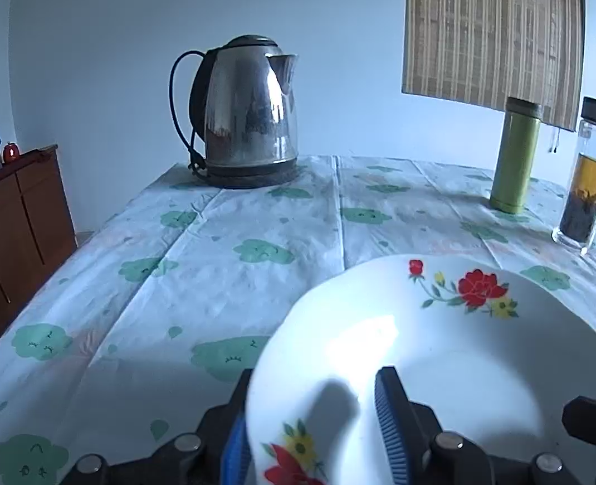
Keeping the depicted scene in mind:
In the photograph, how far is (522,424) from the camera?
0.114 metres

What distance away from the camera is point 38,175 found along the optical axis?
165.6cm

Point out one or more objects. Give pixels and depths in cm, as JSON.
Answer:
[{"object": "bench", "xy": [218, 266], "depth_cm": 31.9}]

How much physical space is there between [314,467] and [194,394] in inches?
4.63

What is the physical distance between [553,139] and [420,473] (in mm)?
2269

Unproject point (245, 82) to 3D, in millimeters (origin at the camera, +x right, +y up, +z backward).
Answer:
(-83, 249, -484)

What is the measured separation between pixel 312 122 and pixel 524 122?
4.619ft

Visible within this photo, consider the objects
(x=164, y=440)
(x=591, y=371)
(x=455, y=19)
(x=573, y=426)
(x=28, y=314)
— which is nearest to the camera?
(x=573, y=426)

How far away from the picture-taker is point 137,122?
1748 mm

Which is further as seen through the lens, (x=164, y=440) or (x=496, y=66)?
(x=496, y=66)

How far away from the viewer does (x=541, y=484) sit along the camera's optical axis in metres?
0.047

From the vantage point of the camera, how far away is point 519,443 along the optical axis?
0.349 ft

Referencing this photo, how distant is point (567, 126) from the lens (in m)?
1.536

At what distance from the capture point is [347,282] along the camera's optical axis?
0.468ft

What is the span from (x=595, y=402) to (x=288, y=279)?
0.821ft

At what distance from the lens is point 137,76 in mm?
1619

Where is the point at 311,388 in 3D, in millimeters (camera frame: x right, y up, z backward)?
(4, -51, -112)

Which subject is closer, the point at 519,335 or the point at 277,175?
the point at 519,335
